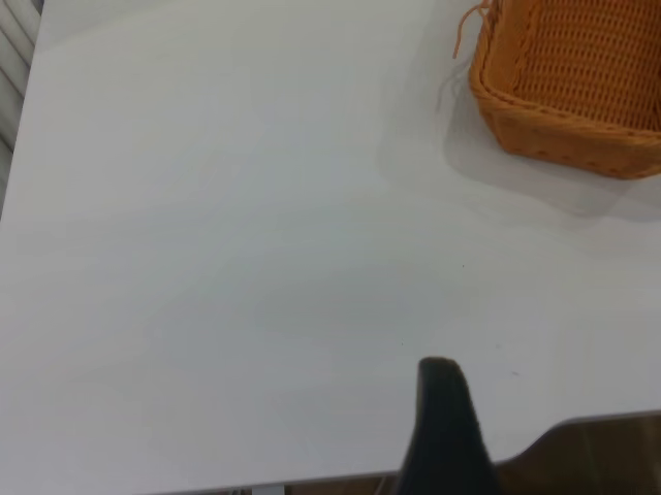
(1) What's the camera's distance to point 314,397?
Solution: 18.6 inches.
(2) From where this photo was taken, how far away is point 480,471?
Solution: 3.5 inches.
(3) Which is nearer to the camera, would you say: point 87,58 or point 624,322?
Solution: Point 624,322.
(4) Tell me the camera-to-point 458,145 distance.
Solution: 22.5 inches.
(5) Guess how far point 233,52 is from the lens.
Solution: 25.1 inches.
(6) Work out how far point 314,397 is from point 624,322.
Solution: 9.5 inches.
